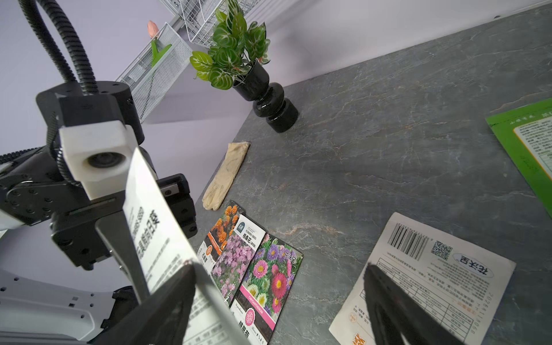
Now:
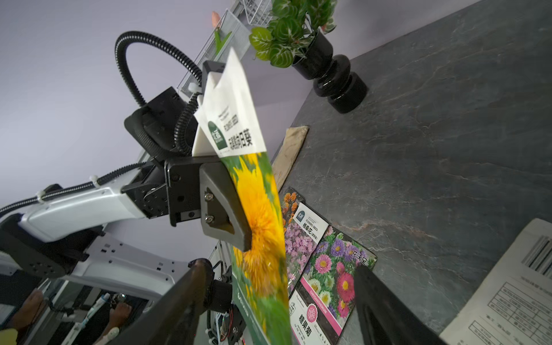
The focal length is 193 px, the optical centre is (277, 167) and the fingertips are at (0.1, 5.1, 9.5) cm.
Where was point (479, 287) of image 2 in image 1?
[365, 264]
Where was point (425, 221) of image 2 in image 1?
[336, 221]
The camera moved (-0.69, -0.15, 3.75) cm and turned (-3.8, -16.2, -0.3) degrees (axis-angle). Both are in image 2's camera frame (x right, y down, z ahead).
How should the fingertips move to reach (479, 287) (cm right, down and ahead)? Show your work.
Match in image 1: (365, 264)
Lens distortion: small
Without the rotation = (365, 264) rotated by (3.8, 16.2, 0.3) degrees = (438, 266)
Shift in x = 438 - 479 = -41 px
Pixels from centre = 438 - 277 = 161 px
Depth = (focal length * move right - pixels from centre * move ahead) / shift = (193 * (-0.69) - 161 * 3.75) / (-41) = (-133.17 - 603.75) / (-41) = -736.92 / (-41) = 18.0 cm
Right of the camera: about 18.9 cm
Down from the camera: about 10.5 cm
From the fingertips = (right, down, depth) - fingertips = (18.9, 10.5, 18.0) - (0.1, 5.1, 9.5) = (18.8, 5.4, 8.5) cm
Between the fingers? no
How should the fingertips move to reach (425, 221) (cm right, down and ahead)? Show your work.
Match in image 1: (336, 221)
Lens distortion: small
Without the rotation = (336, 221) rotated by (3.8, 16.2, 0.3) degrees = (401, 214)
Shift in x = 401 - 425 = -24 px
Pixels from centre = 401 - 277 = 124 px
Depth = (focal length * move right - pixels from centre * move ahead) / shift = (193 * (-0.69) - 124 * 3.75) / (-24) = (-133.17 - 465) / (-24) = -598.17 / (-24) = 24.9 cm
Right of the camera: about 19.1 cm
Down from the camera: about 6.5 cm
From the fingertips = (right, down, depth) - fingertips = (19.1, 6.5, 24.9) - (0.1, 5.1, 9.5) = (19.0, 1.4, 15.4) cm
Between the fingers? no
